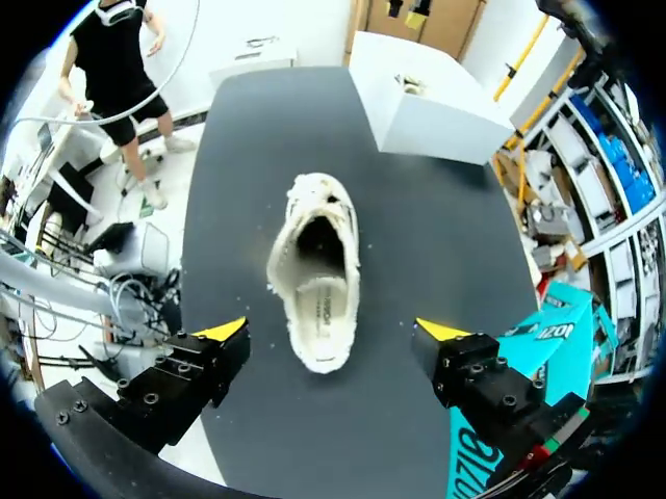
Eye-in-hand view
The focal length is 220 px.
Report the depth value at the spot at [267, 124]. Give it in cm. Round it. 39 centimetres
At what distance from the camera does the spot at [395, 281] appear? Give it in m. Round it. 0.31 metres
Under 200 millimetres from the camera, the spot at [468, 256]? no
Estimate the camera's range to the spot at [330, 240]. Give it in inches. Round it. 11 inches
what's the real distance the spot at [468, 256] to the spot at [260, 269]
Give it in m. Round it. 0.35 metres
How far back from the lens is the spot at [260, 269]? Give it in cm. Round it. 30 centimetres
